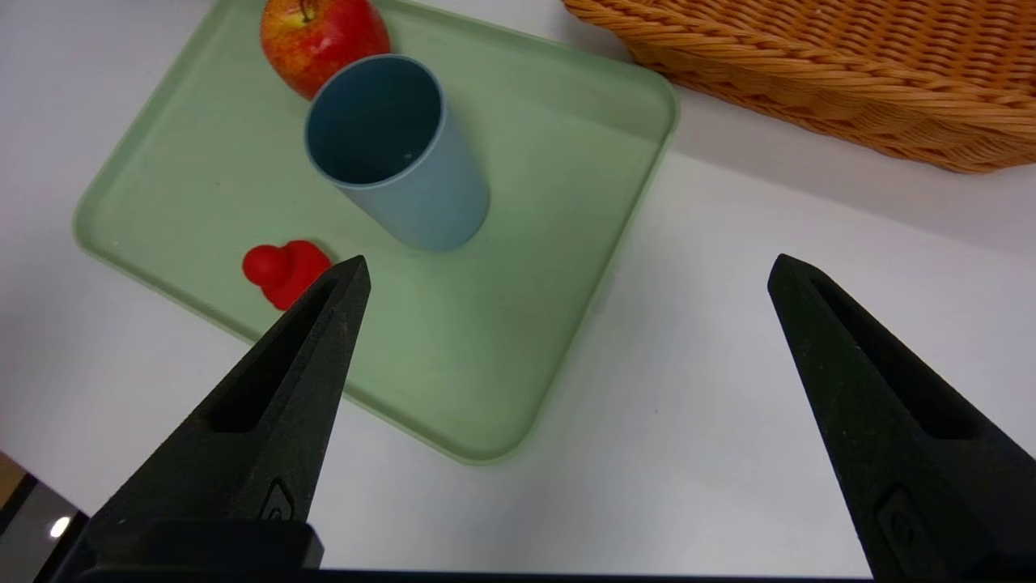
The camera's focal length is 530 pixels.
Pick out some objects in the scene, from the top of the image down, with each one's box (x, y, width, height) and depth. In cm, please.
1. brown wicker basket: [564, 0, 472, 172]; 22.4 cm
2. green tray: [74, 0, 604, 463]; 31.8 cm
3. red apple: [261, 0, 130, 100]; 32.0 cm
4. blue cup: [305, 54, 184, 197]; 29.6 cm
5. small red toy: [242, 240, 90, 71]; 31.7 cm

